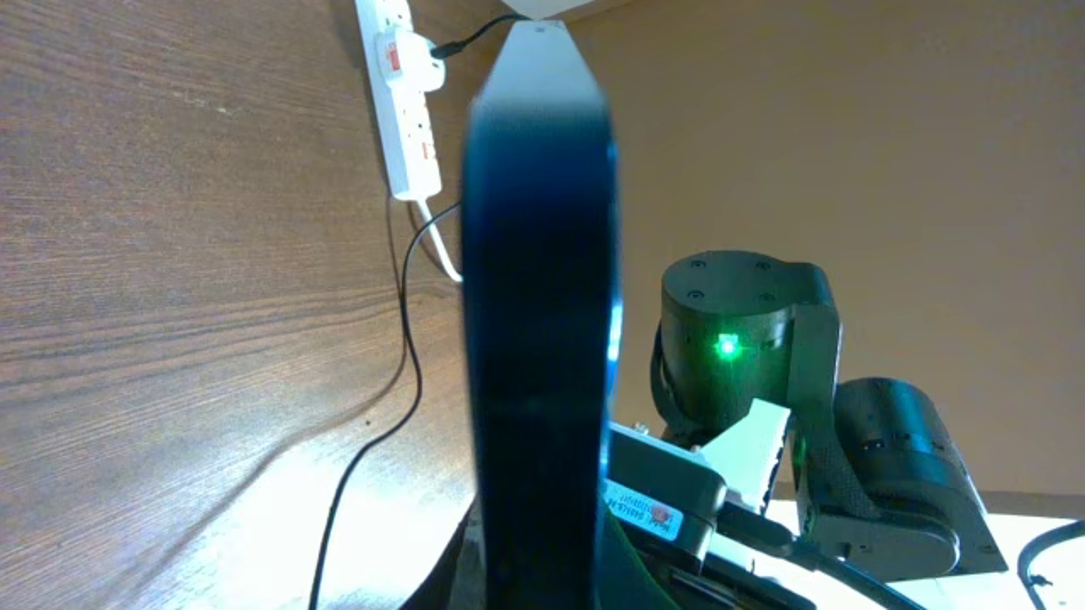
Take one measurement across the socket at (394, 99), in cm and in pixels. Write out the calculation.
Actual span ≈ 5.3 cm
Edge pixels: (373, 103), (423, 94)
Span in the image = √((423 − 373)² + (103 − 94)²) = 51 px
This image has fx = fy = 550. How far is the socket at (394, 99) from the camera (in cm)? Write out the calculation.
Distance from the camera = focal length × actual span / span in the image = 550 × 5.3 / 51 = 57.2 cm
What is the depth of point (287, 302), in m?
0.411
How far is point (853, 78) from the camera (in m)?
0.752
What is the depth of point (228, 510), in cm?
35.1
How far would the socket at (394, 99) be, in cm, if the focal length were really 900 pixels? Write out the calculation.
Distance from the camera = focal length × actual span / span in the image = 900 × 5.3 / 51 = 93.5 cm
